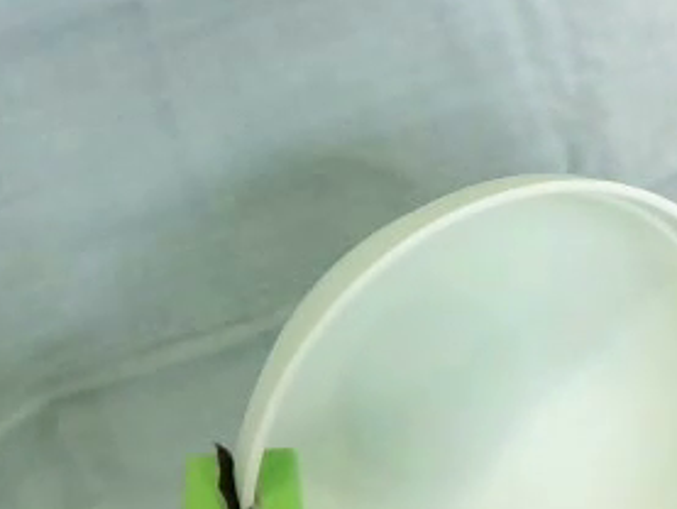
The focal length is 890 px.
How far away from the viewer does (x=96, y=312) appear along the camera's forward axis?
0.697 feet

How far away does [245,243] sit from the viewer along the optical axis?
0.734ft

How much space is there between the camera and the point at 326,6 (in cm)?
22.5

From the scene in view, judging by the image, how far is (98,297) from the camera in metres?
0.212

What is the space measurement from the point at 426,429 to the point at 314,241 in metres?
0.073

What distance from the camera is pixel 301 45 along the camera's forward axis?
0.223 metres

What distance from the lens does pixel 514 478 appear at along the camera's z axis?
184mm

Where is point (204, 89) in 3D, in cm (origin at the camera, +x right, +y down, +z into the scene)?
(-3.3, -4.1, 21.4)

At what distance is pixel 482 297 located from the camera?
0.556 feet

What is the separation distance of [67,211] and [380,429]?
0.092 m

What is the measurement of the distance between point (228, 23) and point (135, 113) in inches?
1.30

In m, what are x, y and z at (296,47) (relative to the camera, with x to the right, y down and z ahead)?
(-0.010, -0.053, 0.223)

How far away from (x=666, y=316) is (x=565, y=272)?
0.028m

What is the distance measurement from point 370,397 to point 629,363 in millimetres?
59

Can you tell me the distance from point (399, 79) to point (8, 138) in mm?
103

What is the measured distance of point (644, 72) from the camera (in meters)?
0.262

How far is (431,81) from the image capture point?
0.781 ft

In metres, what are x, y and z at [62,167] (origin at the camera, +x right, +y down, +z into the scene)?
(-0.065, -0.020, 0.203)
